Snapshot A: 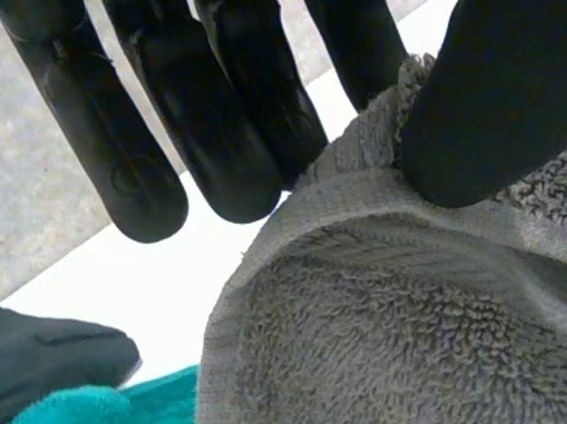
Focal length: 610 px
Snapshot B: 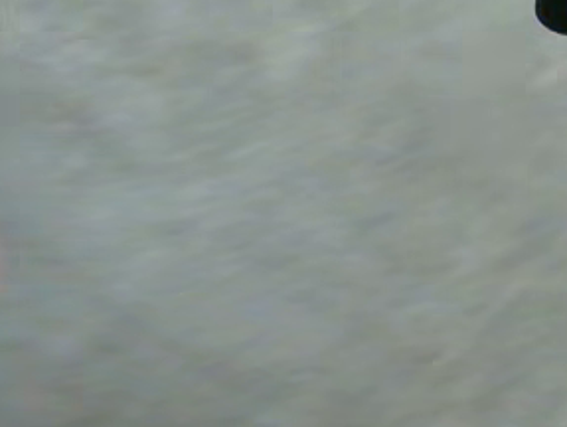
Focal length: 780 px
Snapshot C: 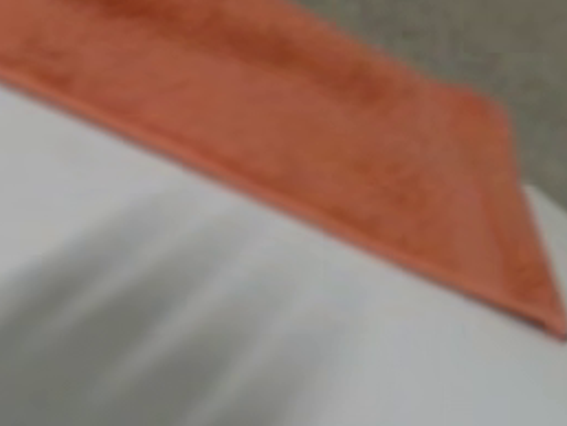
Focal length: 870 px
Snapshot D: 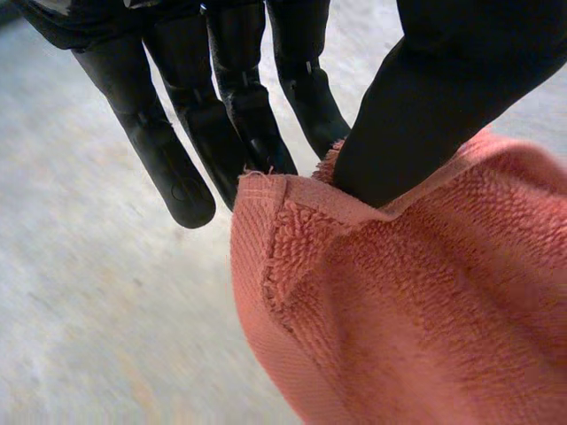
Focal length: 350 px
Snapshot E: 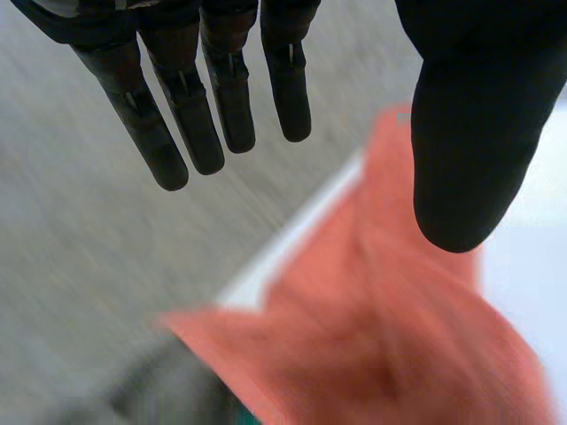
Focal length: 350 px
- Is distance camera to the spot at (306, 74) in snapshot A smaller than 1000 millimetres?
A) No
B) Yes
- B
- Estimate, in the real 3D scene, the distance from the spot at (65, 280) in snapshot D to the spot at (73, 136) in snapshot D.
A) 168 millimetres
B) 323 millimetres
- B
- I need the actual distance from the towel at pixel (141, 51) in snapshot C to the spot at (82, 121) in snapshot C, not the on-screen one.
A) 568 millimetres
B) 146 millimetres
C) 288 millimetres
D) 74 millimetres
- D
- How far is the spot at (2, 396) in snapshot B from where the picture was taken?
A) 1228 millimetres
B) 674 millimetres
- B
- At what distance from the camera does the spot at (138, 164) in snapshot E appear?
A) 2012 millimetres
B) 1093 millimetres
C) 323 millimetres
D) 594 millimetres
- D
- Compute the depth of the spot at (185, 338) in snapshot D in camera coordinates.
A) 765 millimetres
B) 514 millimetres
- B
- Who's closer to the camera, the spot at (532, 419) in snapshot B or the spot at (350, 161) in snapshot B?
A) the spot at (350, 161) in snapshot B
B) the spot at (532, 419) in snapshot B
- A
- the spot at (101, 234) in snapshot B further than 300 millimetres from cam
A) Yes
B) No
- A
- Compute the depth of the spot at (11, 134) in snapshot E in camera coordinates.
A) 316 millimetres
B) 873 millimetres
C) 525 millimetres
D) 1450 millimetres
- C
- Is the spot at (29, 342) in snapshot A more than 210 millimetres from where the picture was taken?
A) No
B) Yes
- B
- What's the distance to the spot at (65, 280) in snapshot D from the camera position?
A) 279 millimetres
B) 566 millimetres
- B
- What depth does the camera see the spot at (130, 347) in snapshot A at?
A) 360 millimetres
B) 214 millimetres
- A
